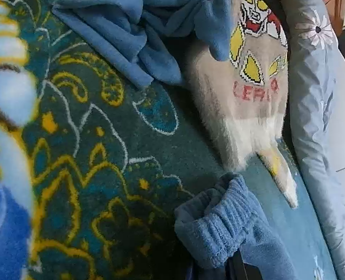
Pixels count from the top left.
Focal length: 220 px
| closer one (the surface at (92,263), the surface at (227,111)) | The surface at (92,263) |
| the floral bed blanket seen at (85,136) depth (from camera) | 12 centimeters |
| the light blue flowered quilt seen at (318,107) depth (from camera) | 49 centimeters |
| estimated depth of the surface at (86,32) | 15 centimeters |
